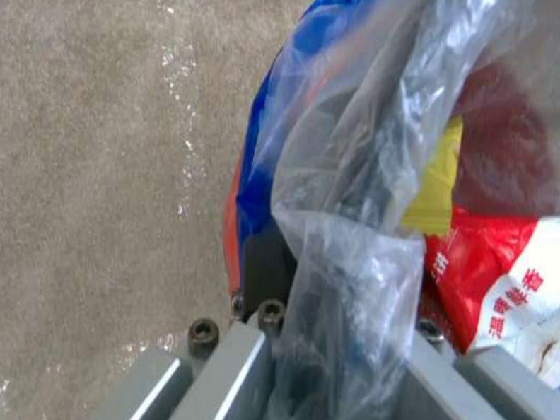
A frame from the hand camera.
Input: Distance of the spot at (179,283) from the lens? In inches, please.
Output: 16 inches
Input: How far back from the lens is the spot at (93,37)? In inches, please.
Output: 15 inches
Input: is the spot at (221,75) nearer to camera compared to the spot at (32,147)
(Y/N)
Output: N
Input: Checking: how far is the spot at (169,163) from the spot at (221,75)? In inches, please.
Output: 4 inches
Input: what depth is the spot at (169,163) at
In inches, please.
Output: 16 inches
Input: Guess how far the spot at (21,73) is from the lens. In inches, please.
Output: 14 inches
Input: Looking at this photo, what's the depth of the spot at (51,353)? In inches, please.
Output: 14 inches
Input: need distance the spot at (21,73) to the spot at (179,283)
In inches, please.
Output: 10 inches
